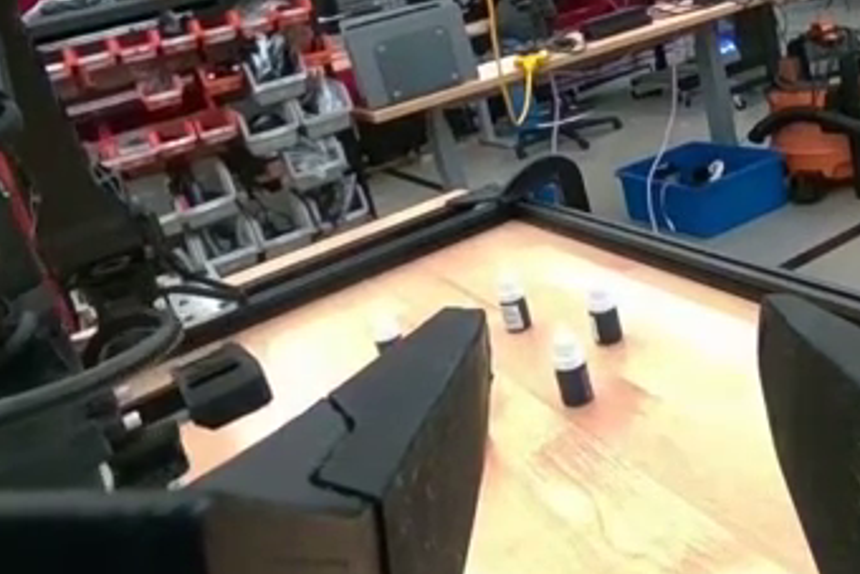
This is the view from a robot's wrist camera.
end effector to the small bottle at x=575, y=383 axial ... 30 cm
